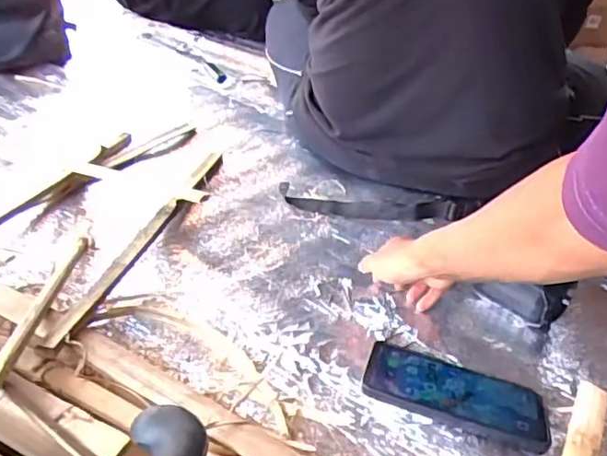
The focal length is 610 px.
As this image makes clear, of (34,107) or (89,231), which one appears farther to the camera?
(34,107)

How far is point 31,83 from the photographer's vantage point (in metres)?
1.14

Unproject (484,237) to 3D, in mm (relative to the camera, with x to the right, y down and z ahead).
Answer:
(140, 7, 470)

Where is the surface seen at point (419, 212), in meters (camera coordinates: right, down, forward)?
(0.165, -0.022, 0.864)

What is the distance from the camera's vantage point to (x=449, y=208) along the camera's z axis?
0.87 meters

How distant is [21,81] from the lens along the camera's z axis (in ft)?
3.74

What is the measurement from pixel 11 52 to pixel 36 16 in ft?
0.30

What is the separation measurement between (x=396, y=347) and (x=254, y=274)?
0.617 ft

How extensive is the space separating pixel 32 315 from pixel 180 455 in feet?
0.72

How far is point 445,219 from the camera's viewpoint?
0.87 m

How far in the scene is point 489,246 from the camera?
1.516ft

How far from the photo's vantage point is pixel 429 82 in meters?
0.91

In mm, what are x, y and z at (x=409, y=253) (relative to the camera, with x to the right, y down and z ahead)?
(103, 25, 588)

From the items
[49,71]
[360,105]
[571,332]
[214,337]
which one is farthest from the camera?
[49,71]

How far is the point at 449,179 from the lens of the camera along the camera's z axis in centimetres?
90.9

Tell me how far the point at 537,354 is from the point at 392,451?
22.8 cm

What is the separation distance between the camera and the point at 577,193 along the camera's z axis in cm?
26.6

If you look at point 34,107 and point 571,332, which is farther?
point 34,107

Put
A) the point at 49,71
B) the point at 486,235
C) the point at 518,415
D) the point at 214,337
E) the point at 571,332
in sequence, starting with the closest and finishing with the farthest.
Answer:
the point at 486,235 → the point at 518,415 → the point at 214,337 → the point at 571,332 → the point at 49,71

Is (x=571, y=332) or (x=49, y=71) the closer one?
(x=571, y=332)

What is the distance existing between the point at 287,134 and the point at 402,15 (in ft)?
1.04

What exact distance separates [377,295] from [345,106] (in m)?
0.30

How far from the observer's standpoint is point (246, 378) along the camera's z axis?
1.921ft
